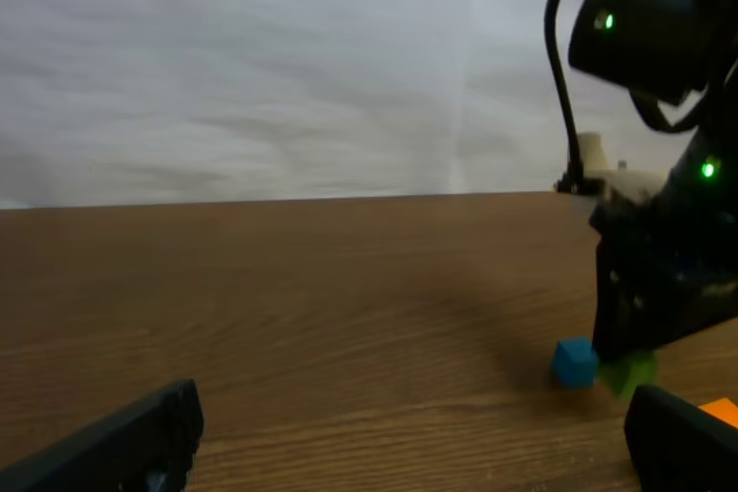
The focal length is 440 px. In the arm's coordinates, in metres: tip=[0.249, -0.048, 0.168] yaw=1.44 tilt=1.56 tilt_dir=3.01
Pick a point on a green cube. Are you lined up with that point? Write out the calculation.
Green cube: at (632, 372)
Spot straight below the gripper: below the image
Gap right in the image ≈ 0.144 m
Gap up in the image ≈ 0.155 m
Image right, in the arm's axes = (cos(yaw), sin(yaw)) = (cos(1.44), sin(1.44)) = (0.130, 0.991)
Image up, in the arm's axes = (-sin(yaw), cos(yaw)) = (-0.991, 0.130)
Move = gap right × image right + gap up × image up = 0.144 × (0.130, 0.991) + 0.155 × (-0.991, 0.130) = (-0.135, 0.163) m
New position = tip + move = (0.249, -0.048) + (-0.135, 0.163) = (0.114, 0.115) m
Distance to move = √((-0.135)² + 0.163²) = 0.212 m
Lined up (within 0.02 m)? 0.212 ≥ 0.02, so no
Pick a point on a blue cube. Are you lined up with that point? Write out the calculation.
Blue cube: at (573, 362)
Spot straight below the gripper: below the image
Gap right in the image ≈ 0.125 m
Gap up in the image ≈ 0.198 m
Image right, in the arm's axes = (cos(yaw), sin(yaw)) = (cos(1.44), sin(1.44)) = (0.130, 0.991)
Image up, in the arm's axes = (-sin(yaw), cos(yaw)) = (-0.991, 0.130)
Move = gap right × image right + gap up × image up = 0.125 × (0.130, 0.991) + 0.198 × (-0.991, 0.130) = (-0.180, 0.150) m
New position = tip + move = (0.249, -0.048) + (-0.180, 0.150) = (0.069, 0.102) m
Distance to move = √((-0.180)² + 0.150²) = 0.234 m
Lined up (within 0.02 m)? 0.234 ≥ 0.02, so no
